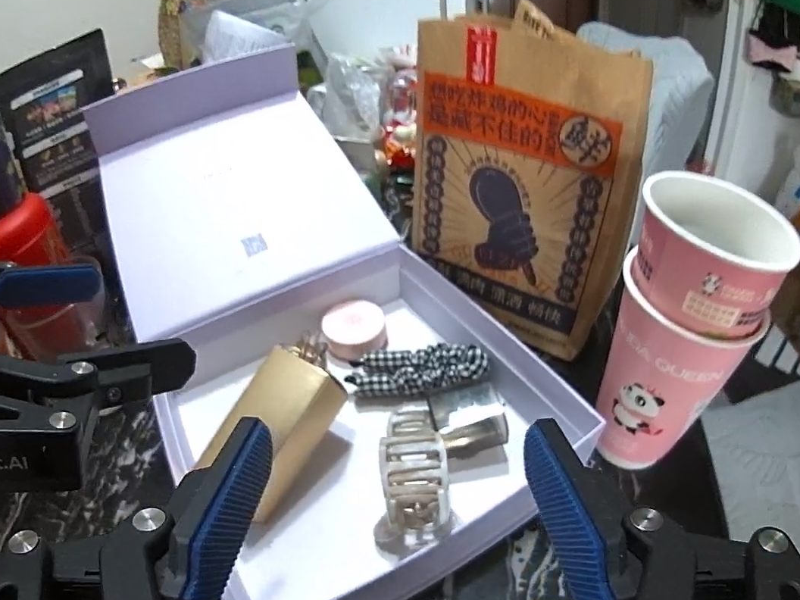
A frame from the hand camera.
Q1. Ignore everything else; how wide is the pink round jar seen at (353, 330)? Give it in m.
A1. 0.050 m

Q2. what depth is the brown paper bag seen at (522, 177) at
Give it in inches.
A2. 11.7 in

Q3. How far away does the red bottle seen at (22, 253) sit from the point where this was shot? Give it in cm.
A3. 29.9 cm

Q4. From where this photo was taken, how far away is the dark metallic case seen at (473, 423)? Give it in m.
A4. 0.281 m

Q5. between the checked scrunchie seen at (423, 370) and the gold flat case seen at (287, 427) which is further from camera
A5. The checked scrunchie

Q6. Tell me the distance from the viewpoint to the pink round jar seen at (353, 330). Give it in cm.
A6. 35.8 cm

